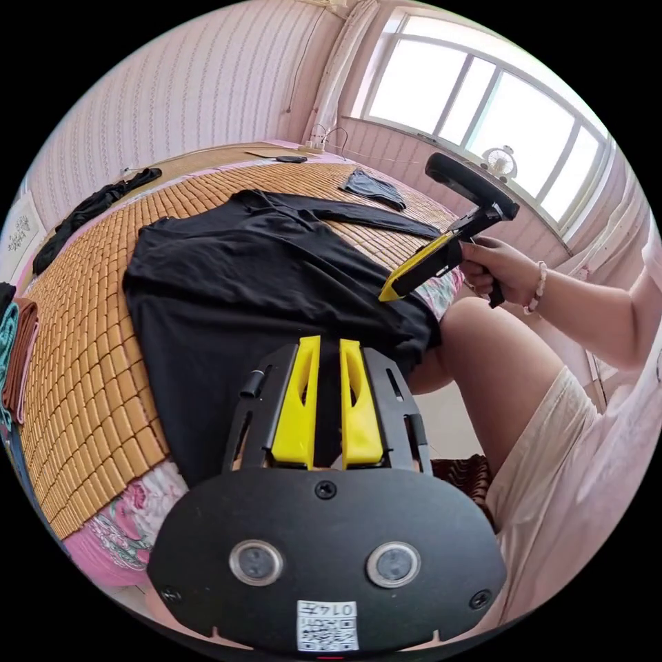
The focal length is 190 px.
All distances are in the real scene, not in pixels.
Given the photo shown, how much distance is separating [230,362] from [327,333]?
13.4 centimetres

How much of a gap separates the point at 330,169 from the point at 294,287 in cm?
101.5

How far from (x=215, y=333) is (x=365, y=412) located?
0.760ft

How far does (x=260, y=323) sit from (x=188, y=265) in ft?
0.565

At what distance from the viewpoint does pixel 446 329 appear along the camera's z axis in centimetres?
36.2

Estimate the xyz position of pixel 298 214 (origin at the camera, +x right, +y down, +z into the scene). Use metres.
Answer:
(-0.086, -0.306, 0.419)

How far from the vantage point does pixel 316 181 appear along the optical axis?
66.6cm

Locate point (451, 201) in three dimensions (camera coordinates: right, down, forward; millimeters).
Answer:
(1090, -1254, 1327)

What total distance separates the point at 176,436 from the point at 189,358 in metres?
0.097

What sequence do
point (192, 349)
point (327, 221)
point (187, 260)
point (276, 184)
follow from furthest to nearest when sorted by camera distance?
1. point (276, 184)
2. point (327, 221)
3. point (187, 260)
4. point (192, 349)

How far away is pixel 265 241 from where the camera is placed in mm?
319

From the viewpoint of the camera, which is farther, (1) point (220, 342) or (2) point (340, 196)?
(2) point (340, 196)

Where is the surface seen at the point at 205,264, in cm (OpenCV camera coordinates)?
(-21.0, -12.1, 26.7)

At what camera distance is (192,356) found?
20.7cm

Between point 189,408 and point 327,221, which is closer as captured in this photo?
point 189,408

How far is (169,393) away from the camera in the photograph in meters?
0.178

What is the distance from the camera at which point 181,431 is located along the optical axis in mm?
163

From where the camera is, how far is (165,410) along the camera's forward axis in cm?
16.6

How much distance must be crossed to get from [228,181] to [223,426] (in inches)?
33.80

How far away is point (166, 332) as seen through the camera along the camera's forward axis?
0.684ft

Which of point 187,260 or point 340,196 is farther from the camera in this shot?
point 340,196

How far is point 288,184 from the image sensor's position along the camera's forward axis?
0.593 m

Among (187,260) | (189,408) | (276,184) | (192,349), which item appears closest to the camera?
(189,408)
